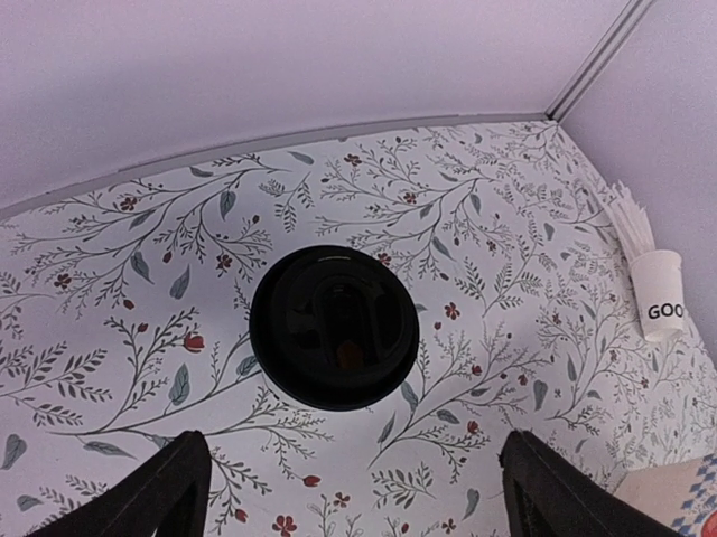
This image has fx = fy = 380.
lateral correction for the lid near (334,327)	Left.
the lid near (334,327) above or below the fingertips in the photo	Above.
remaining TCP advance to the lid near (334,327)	8.6 centimetres.
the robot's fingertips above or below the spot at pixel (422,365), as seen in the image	Below.
